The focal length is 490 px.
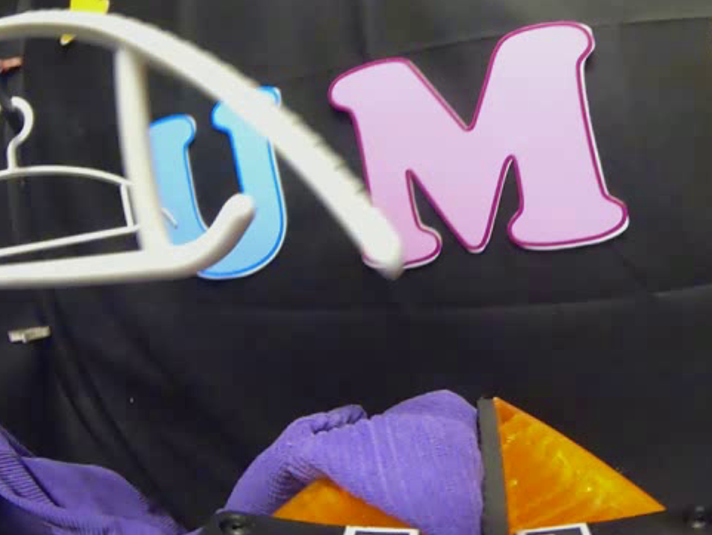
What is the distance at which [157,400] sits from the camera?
92.5 centimetres

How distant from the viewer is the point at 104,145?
794 mm

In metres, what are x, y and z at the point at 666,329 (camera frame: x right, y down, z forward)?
(0.373, 0.105, 0.491)

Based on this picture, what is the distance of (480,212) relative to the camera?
21.61 inches

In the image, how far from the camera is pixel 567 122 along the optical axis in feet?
1.536

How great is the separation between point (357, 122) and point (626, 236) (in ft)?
1.225

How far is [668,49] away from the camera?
39.6 centimetres

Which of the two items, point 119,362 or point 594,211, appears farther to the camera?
point 119,362

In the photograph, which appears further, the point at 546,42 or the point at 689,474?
the point at 689,474

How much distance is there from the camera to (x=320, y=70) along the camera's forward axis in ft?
1.941

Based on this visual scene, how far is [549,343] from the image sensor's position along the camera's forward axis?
1.842 ft

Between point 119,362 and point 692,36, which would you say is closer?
point 692,36

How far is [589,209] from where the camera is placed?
0.489 metres

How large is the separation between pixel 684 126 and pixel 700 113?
0.029 meters

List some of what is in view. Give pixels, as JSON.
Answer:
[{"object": "freed hanger", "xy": [102, 157]}]

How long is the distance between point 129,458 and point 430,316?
902 mm

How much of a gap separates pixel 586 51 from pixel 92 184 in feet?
2.985

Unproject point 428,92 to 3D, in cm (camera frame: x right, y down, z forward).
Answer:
(8.3, -23.9, 53.2)
